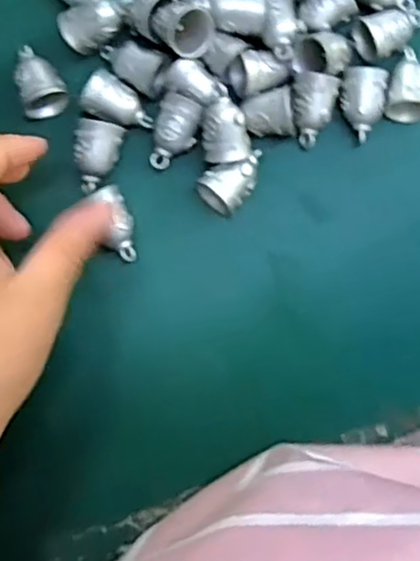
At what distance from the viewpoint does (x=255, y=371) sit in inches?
13.27

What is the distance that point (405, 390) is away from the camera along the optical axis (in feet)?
1.118

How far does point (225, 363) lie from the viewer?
1.110ft

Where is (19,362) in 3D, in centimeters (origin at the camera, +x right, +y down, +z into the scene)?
(-7.3, 3.0, 26.8)

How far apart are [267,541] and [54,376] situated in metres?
0.147

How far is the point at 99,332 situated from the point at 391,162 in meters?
0.175

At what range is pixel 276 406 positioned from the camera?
336mm

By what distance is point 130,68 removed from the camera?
1.094ft

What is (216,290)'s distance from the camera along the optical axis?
0.343 metres

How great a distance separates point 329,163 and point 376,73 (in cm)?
5.2

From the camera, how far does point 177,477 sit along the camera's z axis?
345 mm

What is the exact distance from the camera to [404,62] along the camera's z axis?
33.4cm

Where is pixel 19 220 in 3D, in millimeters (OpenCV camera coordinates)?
(-87, -28, 309)

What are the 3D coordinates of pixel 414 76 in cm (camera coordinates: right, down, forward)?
(10.6, -10.6, 33.1)

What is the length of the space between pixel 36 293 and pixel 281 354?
0.419 feet

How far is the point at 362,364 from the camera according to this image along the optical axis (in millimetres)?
339

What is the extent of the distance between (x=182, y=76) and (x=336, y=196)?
0.102 meters
